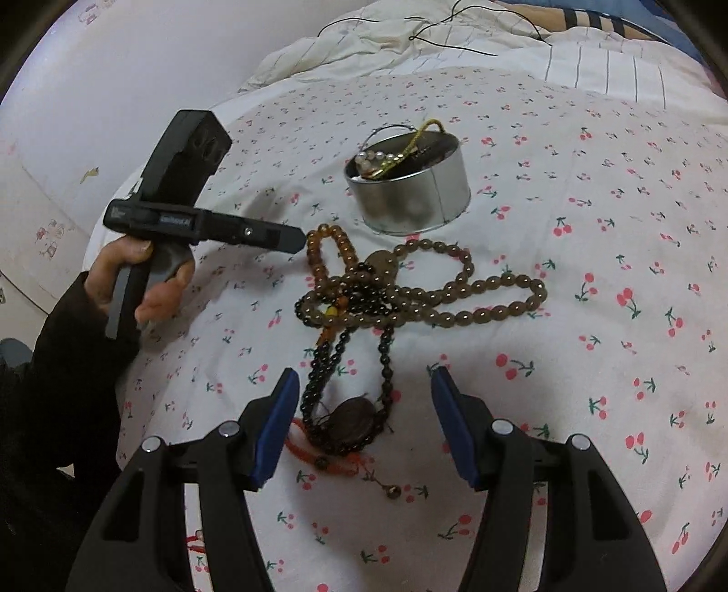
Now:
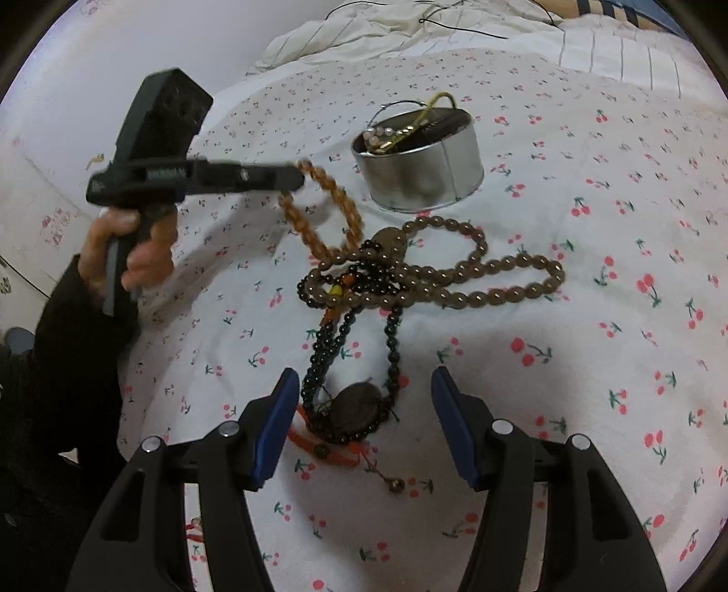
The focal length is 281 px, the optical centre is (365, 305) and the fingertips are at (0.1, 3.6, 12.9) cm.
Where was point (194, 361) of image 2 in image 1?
[194, 378]
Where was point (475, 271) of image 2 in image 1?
[462, 292]
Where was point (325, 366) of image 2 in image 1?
[322, 383]
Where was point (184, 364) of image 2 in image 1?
[185, 381]
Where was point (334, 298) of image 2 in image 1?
[330, 319]
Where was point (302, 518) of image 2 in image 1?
[305, 526]
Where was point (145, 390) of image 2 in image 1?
[145, 407]
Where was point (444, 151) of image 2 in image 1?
[433, 176]
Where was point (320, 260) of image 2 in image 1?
[316, 282]
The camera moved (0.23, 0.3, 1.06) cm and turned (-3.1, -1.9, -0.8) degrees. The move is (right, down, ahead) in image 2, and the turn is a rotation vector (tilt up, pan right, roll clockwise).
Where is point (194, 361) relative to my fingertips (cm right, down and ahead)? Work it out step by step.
Match in image 1: (194, 378)
Lens distortion: too large to triangulate
Estimated depth ~ 19.2 cm
Right of the camera ~ -13.8 cm
Down from the camera ~ 4.5 cm
From the fingertips = (right, down, depth) - fingertips = (-13.8, 4.5, 19.2) - (0.1, 3.6, 12.9) = (-13.9, 0.9, 6.3) cm
Is that point where the fingertips would close? no
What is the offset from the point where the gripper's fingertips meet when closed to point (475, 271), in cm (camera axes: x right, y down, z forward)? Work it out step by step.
Match in image 1: (462, 292)
Lens distortion: small
Corrected for the turn = (462, 292) rotated by (3.1, 1.9, 0.8) degrees = (473, 278)
Shift in y = 278 - 271 = 7 px, too small to triangulate
Estimated depth ~ 14.4 cm
Right of the camera ~ 6.0 cm
Down from the camera ~ -1.9 cm
From the fingertips = (right, down, depth) - fingertips = (6.0, -1.9, 14.4) - (0.1, 3.6, 12.9) = (5.9, -5.5, 1.5) cm
Is that point where the fingertips would close? no
